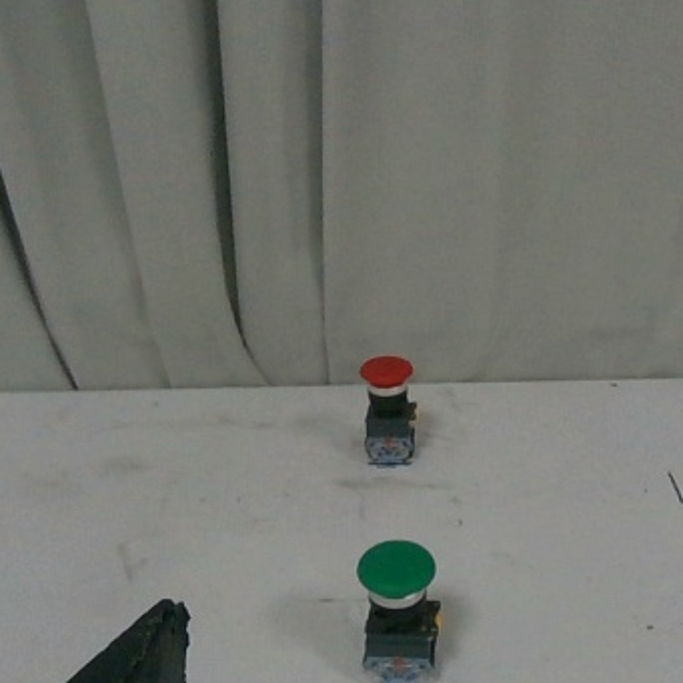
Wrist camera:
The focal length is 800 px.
**How far away along the pointing direction is the green button from the gripper fingertips in centimetres? Return JSON.**
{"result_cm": 21.9}

**Do we move right or left to line up with the green button? Return JSON.**
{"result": "left"}

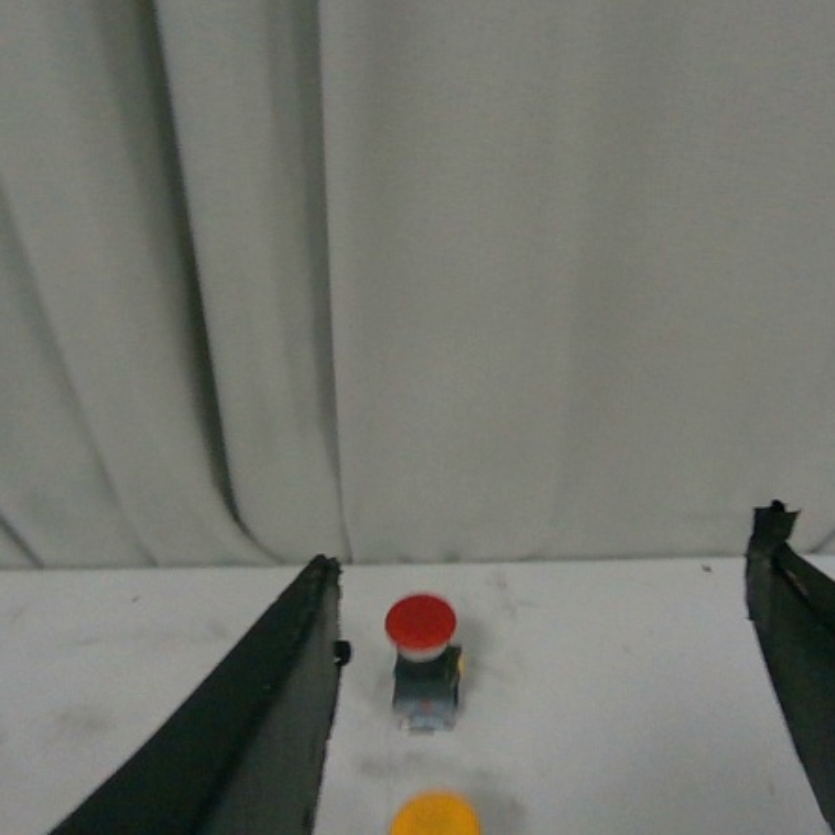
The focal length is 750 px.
**How far away along the pointing direction is the yellow button from the gripper fingertips in centimetres? Return JSON.**
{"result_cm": 10.6}

**Do we move right or left to line up with the yellow button? Return JSON.**
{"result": "left"}

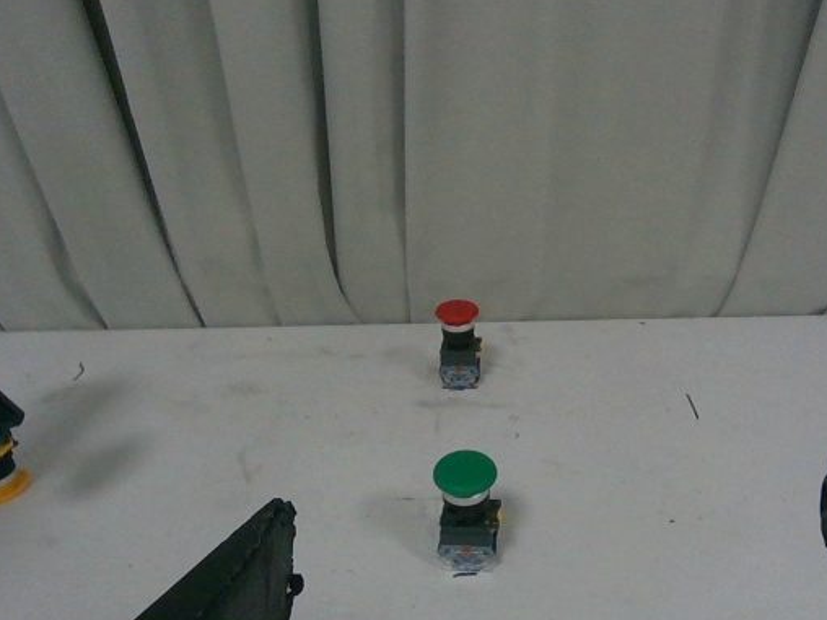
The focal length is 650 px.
**How far away along the pointing direction is the green button from the gripper fingertips in centimetres? Return JSON.**
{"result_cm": 21.7}

**Do we move right or left to line up with the green button? Return JSON.**
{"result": "left"}

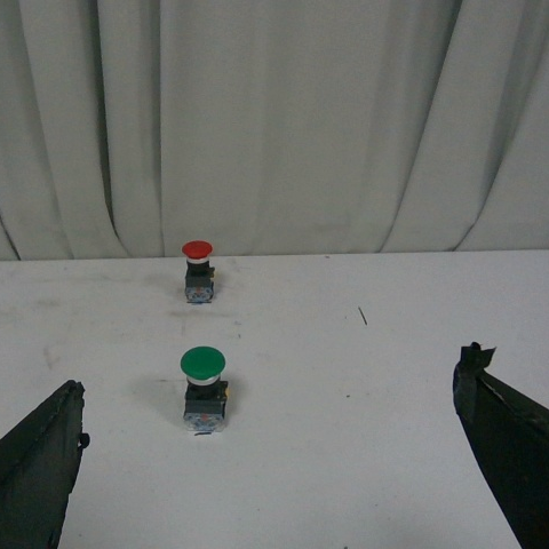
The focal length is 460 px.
**How far away along the pointing direction is the green button from the gripper fingertips in centimetres? Return JSON.**
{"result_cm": 21.7}

**Do we move right or left to line up with the green button? Return JSON.**
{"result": "left"}

